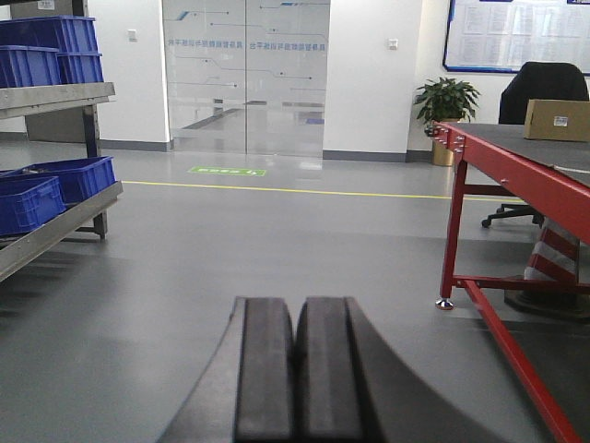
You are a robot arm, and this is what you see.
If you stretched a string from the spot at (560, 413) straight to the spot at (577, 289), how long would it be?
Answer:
~2.9 feet.
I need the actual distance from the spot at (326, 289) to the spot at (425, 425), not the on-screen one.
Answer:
~6.8 feet.
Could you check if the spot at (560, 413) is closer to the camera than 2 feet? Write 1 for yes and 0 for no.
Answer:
0
